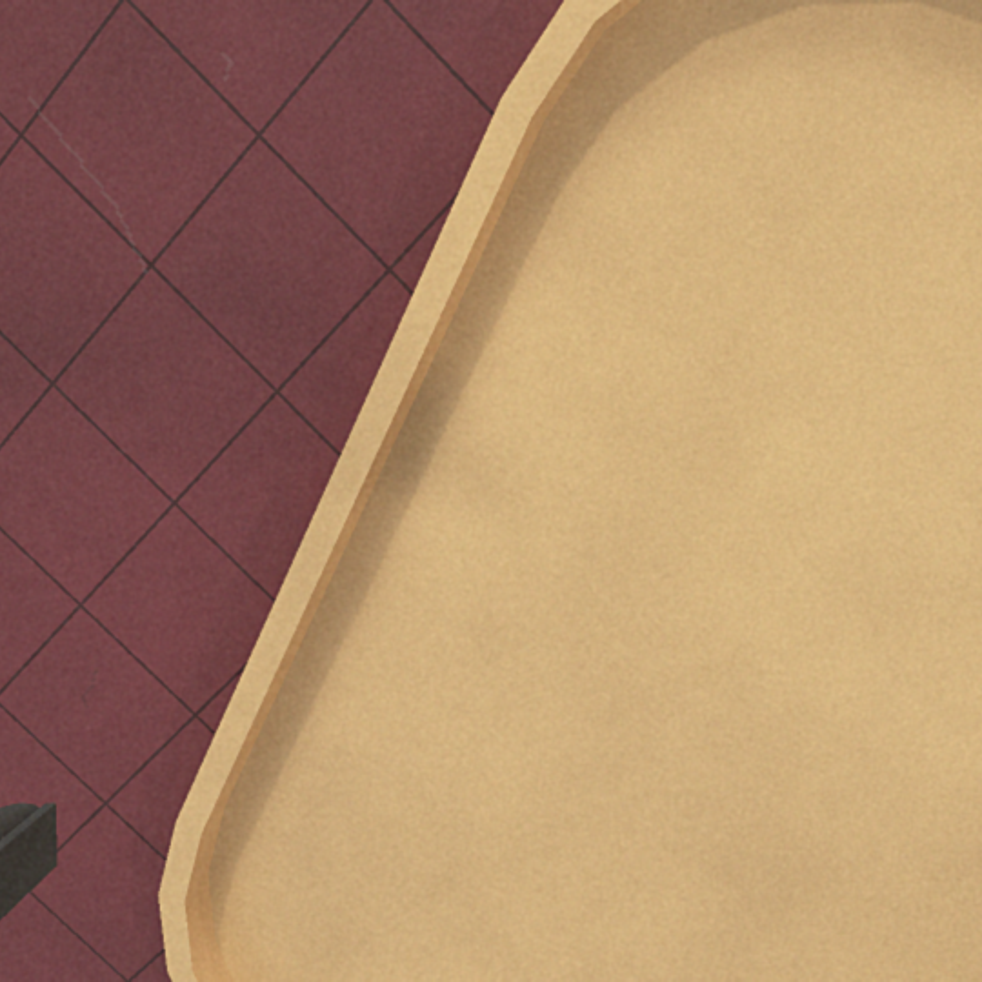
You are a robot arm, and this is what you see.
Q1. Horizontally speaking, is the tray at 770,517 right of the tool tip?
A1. yes

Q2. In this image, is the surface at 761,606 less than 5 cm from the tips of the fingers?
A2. no

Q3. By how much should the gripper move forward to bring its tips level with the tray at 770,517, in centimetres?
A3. around 8.5 cm

